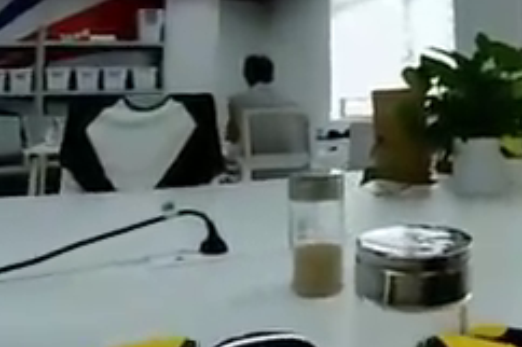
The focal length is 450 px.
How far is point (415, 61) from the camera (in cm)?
350.6
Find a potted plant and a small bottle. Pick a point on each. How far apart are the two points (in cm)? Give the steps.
Potted plant: at (486, 98), depth ≈ 93.4 cm
Small bottle: at (313, 190), depth ≈ 42.5 cm
Difference in the image plane ≈ 39.7 cm
Depth difference = 93.4 − 42.5 = 50.9 cm
Total distance = √(difference in the image plane² + depth difference²) = √(39.7² + 50.9²) = 64.6 cm
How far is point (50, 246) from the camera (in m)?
0.552
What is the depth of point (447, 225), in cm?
71.8
